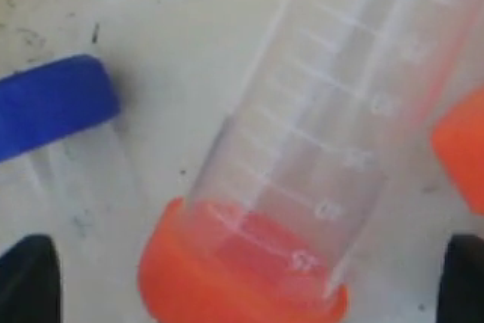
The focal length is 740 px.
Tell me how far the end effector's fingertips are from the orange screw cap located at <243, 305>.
It measures 0.9 cm.

